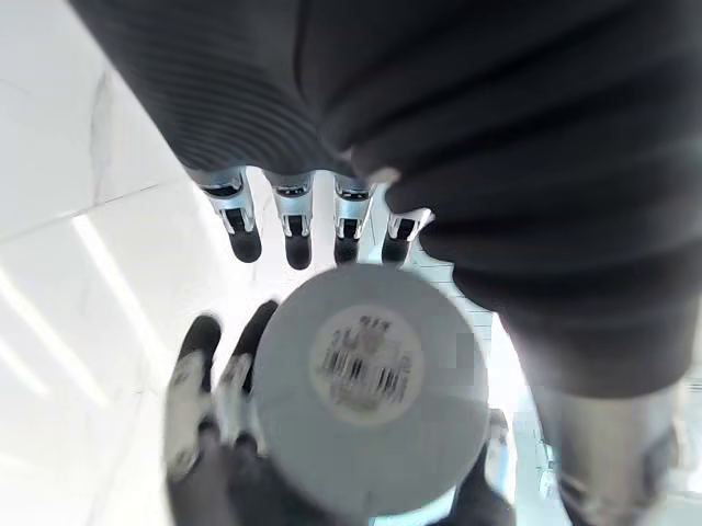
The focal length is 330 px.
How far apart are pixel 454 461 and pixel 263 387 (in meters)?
0.074

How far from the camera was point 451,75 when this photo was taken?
4.4cm

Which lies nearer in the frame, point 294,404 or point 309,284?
point 294,404

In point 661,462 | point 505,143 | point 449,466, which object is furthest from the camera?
point 449,466

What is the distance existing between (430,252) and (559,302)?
26 millimetres

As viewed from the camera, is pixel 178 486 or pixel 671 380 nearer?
pixel 671 380

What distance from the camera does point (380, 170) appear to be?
63 millimetres

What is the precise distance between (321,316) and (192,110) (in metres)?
0.093

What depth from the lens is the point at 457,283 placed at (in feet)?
0.259

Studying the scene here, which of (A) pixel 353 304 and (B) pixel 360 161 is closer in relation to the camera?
(B) pixel 360 161

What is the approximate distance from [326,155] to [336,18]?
3.5cm

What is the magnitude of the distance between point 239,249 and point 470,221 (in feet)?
0.459

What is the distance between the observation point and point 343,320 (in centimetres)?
13.9

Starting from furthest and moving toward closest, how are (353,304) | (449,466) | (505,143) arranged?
(353,304), (449,466), (505,143)

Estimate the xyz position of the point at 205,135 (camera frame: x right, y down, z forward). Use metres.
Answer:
(-0.034, -0.030, 0.073)

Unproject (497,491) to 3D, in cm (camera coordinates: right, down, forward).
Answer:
(5.2, 8.4, 12.8)

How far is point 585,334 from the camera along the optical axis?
0.209 ft

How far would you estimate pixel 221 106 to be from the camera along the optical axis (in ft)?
0.213

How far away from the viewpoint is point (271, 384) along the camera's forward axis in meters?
0.129

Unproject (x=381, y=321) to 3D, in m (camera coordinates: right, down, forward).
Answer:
(0.008, 0.021, 0.139)

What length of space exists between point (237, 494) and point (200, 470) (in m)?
0.017

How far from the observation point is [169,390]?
0.497 ft

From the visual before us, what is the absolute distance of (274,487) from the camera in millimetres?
121
